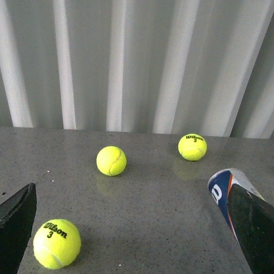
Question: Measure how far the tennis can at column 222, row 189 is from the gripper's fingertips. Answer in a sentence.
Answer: The distance separating the tennis can at column 222, row 189 from the fingertips is 34.5 cm.

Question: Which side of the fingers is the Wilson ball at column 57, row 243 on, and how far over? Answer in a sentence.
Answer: The lateral offset of the Wilson ball at column 57, row 243 from the gripper fingertips is 7.8 cm left.

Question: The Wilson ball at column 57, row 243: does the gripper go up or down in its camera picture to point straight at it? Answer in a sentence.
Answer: Pointing the TCP at the Wilson ball at column 57, row 243 means moving it in the image down.

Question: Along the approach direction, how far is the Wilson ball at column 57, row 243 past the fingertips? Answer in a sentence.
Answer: In the pointing direction, the distance still to close between the jaws and the Wilson ball at column 57, row 243 is 12.8 cm.

